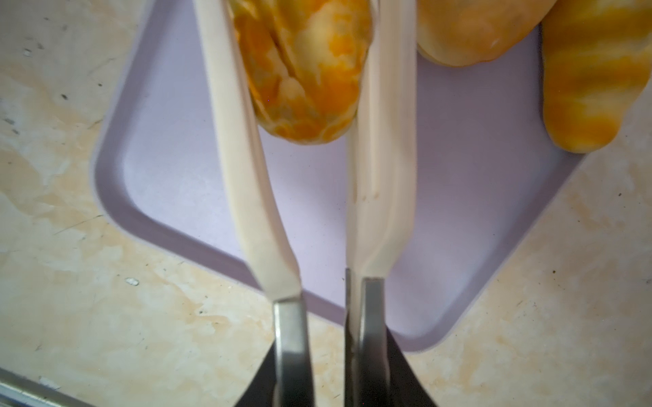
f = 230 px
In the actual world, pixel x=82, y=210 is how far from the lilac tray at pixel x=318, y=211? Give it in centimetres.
14.4 cm
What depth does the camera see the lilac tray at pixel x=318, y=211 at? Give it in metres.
0.157 m
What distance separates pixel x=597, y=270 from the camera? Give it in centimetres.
21.6 cm
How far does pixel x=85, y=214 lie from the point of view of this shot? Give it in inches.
5.5 in
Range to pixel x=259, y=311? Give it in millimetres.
175 mm
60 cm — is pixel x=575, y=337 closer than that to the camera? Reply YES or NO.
YES
